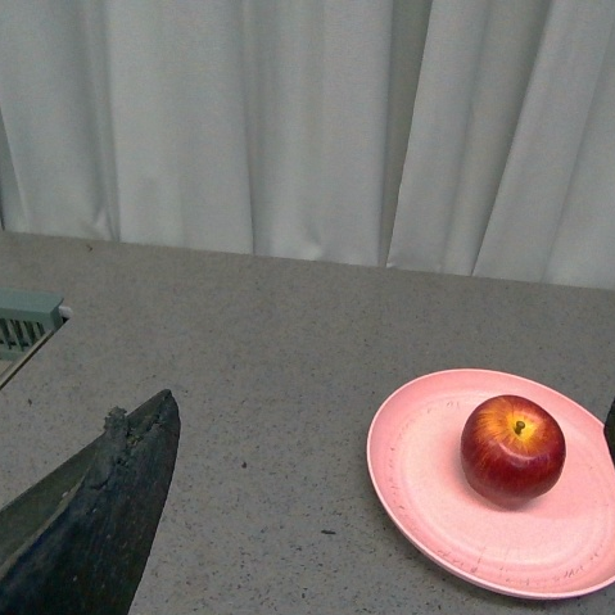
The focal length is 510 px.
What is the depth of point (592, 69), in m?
0.578
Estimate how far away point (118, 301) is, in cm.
64.5
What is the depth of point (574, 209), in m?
0.687
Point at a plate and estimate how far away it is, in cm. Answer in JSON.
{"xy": [563, 546], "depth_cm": 38.2}
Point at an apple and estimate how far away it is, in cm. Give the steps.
Location: (514, 448)
Opposite edges: (487, 499), (535, 403)
Apparent span = sqrt((535 - 487)^2 + (499 - 403)^2) = 107 px
Real span: about 8.4 cm
Distance = focal length * real span / apparent span = 510 * 8.4 / 107 = 40.0 cm
